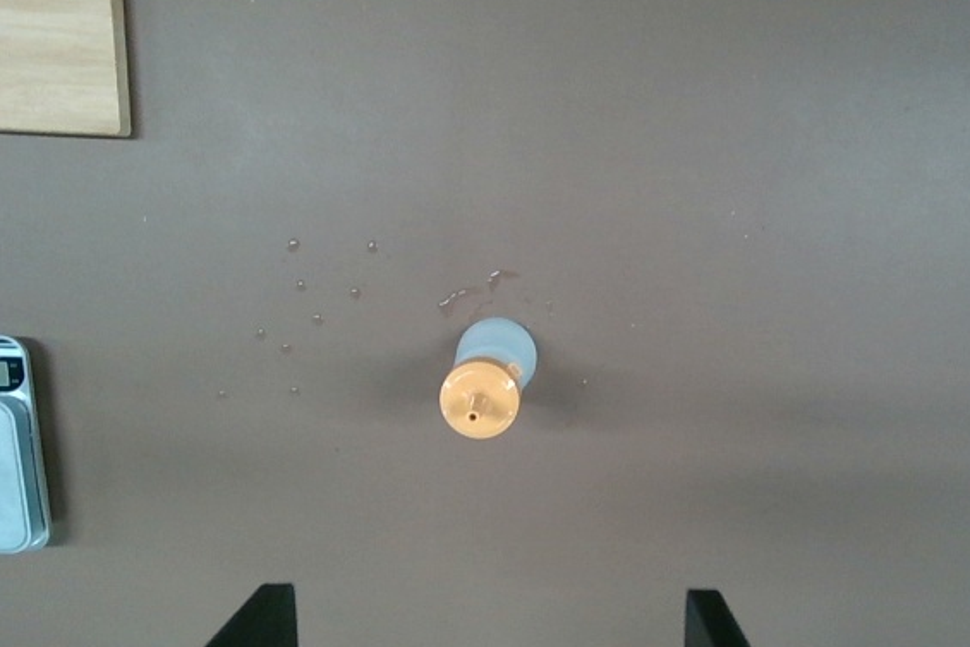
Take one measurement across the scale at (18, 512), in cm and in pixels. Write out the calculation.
Real span ≈ 19.4 cm
Opposite edges: (18, 342), (18, 551)
Span in pixels = 551 − 342 = 209 px
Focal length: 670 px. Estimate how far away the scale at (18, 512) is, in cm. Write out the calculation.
Distance from the camera = focal length × real span ÷ span in pixels = 670 × 19.4 ÷ 209 = 62.2 cm
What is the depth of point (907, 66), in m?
0.549
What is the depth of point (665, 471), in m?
0.621
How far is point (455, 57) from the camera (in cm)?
55.1
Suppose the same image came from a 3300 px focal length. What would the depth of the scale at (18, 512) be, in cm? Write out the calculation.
Distance from the camera = focal length × real span ÷ span in pixels = 3300 × 19.4 ÷ 209 = 306.3 cm
